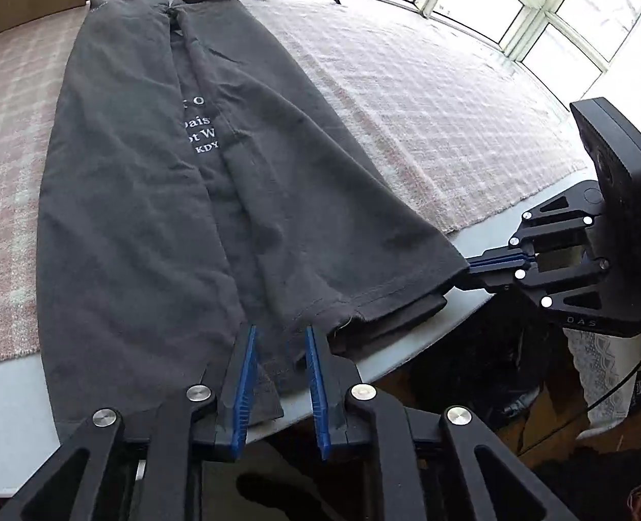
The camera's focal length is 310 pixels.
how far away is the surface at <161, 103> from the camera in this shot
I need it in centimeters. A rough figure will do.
The surface at <161, 103> has a depth from the camera of 21 centimeters.
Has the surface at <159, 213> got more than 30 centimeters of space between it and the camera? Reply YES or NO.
NO
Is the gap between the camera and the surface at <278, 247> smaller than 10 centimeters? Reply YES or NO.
NO
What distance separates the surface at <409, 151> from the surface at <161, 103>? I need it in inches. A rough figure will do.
The estimated distance from the surface at <161, 103> to the surface at <409, 151> is 10 inches.
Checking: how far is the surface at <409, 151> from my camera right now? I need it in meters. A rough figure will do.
The camera is separated from the surface at <409, 151> by 0.31 meters.
